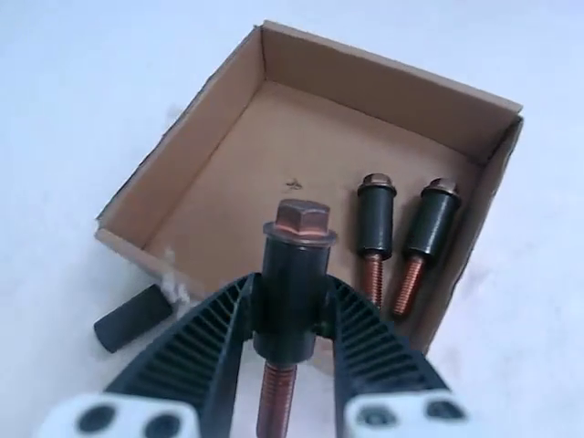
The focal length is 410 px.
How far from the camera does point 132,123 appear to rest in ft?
0.902

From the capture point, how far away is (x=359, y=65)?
0.233m

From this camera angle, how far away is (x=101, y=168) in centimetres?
26.0

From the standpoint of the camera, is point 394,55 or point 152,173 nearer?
point 152,173

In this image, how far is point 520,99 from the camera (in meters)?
0.260

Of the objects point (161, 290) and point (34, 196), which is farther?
point (34, 196)

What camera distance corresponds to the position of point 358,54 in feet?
0.751

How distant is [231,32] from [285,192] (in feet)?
0.486

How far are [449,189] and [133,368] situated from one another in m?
0.176

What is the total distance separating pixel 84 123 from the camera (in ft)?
0.913

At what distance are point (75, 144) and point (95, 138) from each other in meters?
0.013

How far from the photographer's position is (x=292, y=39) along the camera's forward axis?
0.244m

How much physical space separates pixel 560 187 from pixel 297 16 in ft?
0.705

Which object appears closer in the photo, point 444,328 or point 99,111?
point 444,328

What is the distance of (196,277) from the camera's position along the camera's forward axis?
0.220m

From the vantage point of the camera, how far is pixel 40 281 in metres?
0.228

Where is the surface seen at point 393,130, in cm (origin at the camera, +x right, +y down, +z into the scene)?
(5.8, -5.4, 25.3)

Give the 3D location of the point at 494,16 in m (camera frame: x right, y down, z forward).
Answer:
(0.139, -0.145, 0.295)

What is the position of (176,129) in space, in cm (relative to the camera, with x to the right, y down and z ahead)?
(-6.5, -4.8, 21.8)

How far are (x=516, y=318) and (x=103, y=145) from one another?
0.856 ft

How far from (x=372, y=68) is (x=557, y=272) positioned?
5.68 inches
